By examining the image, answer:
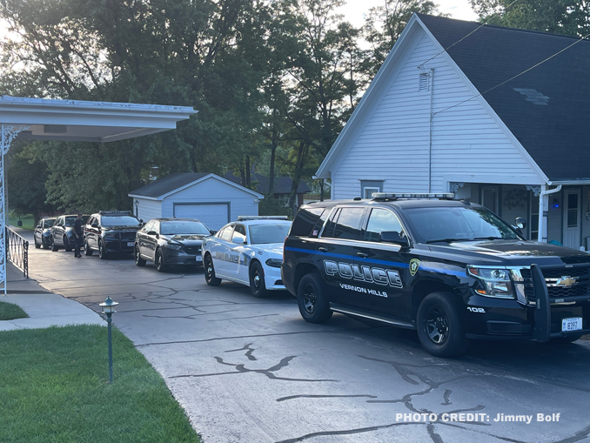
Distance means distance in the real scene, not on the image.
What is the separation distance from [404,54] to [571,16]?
18413 millimetres

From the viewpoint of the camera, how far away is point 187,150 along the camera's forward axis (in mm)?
36656

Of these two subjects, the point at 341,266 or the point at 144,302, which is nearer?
the point at 341,266

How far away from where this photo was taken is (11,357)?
809 centimetres

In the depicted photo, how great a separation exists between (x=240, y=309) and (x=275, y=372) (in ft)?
15.8

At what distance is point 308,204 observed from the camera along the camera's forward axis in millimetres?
11430

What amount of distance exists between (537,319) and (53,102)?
11.6 m

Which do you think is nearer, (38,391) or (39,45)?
(38,391)

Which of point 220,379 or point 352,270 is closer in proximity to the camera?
point 220,379

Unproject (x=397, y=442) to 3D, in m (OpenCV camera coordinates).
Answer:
(0.86, 1.86, 5.33)

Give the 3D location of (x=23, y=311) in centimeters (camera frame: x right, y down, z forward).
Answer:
(-501, 165, 1168)

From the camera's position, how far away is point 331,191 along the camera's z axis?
2377 cm

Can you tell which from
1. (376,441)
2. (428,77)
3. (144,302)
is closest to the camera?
(376,441)

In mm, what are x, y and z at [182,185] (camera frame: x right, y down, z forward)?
(-5301, -1678, 29797)

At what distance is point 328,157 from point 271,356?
1544 centimetres

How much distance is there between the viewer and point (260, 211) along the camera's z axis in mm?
42281

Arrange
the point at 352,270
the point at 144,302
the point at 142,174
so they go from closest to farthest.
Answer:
the point at 352,270 → the point at 144,302 → the point at 142,174

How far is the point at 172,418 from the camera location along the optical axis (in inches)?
230

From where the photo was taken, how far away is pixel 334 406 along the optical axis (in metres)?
6.23

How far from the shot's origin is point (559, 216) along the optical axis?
18703 millimetres

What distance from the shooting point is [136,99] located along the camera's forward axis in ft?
113

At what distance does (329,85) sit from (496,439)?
1827 inches

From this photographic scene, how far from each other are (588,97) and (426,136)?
4861mm
